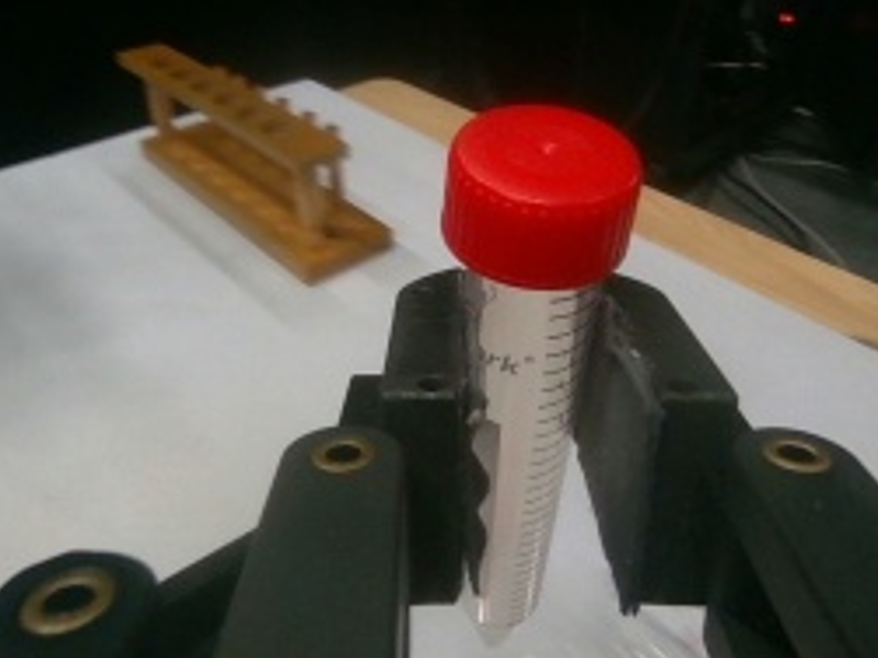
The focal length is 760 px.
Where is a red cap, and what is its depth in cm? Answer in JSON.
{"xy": [547, 166], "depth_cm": 7.7}
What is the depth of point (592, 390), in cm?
9.1
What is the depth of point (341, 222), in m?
0.501
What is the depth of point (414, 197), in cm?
55.6
